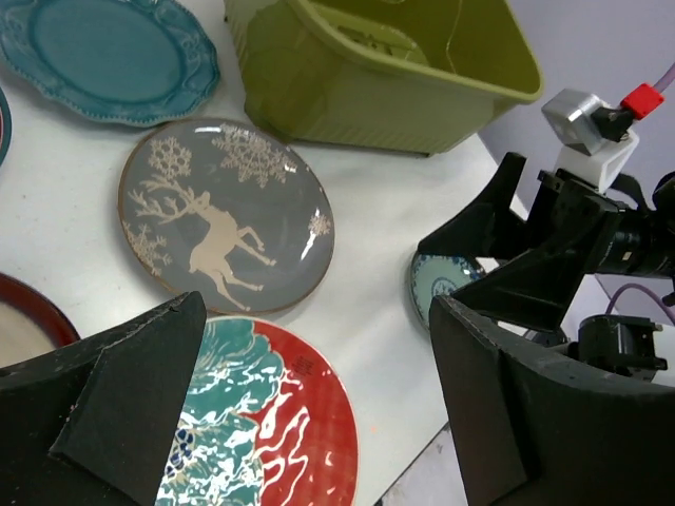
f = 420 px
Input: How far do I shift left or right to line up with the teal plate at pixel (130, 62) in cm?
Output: Left 20.0cm.
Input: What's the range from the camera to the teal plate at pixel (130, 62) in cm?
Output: 41.7cm.
